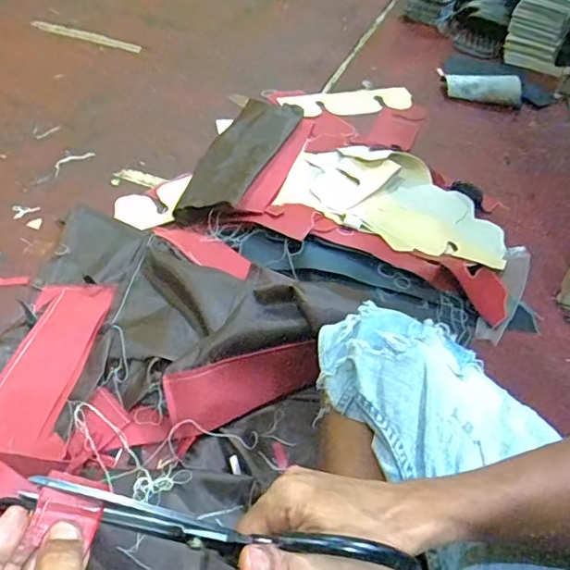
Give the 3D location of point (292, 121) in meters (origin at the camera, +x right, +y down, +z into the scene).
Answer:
(0.017, -0.360, 1.189)

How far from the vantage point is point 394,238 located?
2.971 ft

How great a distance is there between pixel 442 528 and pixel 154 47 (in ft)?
4.916

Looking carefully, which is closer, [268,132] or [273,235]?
[273,235]

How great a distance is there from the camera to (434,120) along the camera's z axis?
1.310 m

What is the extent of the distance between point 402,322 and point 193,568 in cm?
31.2

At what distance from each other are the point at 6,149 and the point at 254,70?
0.763 metres

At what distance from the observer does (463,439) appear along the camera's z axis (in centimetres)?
45.3

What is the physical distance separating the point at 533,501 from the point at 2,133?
1.183m

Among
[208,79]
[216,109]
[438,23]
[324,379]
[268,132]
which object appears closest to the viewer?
[324,379]

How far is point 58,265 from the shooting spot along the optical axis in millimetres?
829

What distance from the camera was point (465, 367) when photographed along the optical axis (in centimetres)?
50.7

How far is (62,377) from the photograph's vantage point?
0.679 m

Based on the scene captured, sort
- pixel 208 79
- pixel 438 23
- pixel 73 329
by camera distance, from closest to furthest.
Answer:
pixel 73 329
pixel 208 79
pixel 438 23

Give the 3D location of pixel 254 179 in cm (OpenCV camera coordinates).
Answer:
(-5.2, -18.2, 93.6)

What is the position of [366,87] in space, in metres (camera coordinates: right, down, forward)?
(0.213, -0.513, 1.401)

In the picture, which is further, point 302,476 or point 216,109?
point 216,109

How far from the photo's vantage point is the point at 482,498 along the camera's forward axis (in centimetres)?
33.5

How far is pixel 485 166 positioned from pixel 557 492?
3.081 feet

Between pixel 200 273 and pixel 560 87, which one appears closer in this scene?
pixel 200 273

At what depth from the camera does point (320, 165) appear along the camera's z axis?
1071 mm

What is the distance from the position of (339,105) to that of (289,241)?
615 mm

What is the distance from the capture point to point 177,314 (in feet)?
2.386
